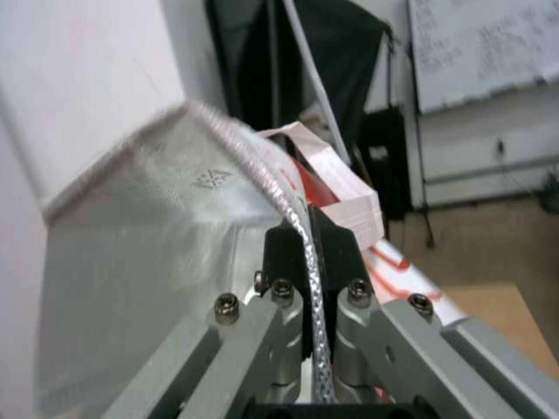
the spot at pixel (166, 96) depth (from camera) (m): 0.9
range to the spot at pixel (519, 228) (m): 2.2
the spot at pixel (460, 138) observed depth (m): 2.4
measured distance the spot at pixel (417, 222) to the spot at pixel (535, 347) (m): 2.2
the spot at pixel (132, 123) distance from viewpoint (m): 0.8
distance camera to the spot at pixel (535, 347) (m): 0.6
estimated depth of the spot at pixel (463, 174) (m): 2.5
